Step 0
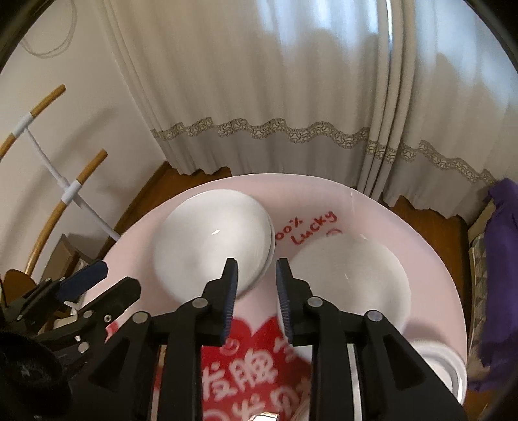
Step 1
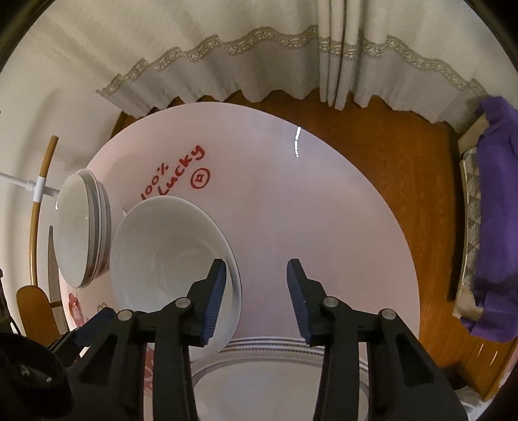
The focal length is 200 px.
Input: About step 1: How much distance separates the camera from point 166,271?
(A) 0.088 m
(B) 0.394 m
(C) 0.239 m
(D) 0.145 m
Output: D
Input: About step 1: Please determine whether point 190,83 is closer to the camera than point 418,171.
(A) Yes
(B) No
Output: B
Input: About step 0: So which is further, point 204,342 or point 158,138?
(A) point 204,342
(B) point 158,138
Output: B
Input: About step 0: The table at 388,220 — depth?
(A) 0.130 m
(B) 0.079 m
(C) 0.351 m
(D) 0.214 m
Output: D
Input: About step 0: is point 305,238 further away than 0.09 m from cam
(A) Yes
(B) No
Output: A
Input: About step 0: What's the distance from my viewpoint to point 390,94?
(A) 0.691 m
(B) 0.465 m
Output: B
